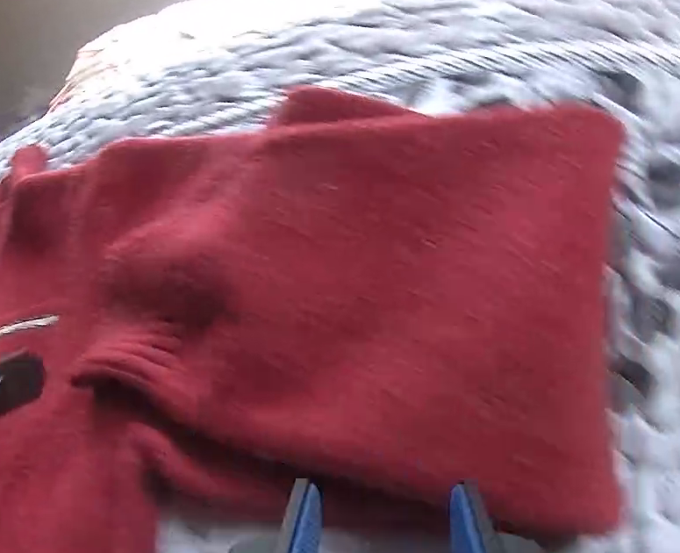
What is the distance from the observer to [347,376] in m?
0.165

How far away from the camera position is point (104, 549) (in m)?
0.169

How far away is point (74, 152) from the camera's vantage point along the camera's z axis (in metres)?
0.363

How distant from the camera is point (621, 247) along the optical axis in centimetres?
17.8

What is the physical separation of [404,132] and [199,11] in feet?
4.008

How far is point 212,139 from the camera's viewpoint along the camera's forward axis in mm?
273

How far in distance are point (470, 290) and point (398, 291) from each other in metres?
0.024

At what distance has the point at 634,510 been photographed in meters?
0.133

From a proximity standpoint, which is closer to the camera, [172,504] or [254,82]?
[172,504]

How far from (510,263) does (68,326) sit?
219 millimetres

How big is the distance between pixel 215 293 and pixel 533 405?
0.118 m

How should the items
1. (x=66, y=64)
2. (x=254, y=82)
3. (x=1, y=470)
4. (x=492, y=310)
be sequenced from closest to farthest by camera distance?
(x=492, y=310)
(x=1, y=470)
(x=254, y=82)
(x=66, y=64)

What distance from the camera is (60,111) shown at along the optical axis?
44.1 cm

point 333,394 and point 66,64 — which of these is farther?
point 66,64

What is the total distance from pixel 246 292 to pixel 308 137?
0.063 m

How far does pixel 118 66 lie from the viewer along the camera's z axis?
1165mm

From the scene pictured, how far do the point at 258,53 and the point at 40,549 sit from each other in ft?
0.947

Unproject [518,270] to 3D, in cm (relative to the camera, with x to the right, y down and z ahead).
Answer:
(5.3, -0.3, 15.5)

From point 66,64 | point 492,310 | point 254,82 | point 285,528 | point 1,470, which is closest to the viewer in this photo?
point 285,528

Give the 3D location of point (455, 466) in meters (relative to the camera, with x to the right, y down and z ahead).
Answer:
(0.032, 0.052, 0.141)

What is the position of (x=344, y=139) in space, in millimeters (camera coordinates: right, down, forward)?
(1, -51, 194)

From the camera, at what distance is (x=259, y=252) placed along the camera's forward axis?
0.194m

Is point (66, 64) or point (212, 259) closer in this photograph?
point (212, 259)
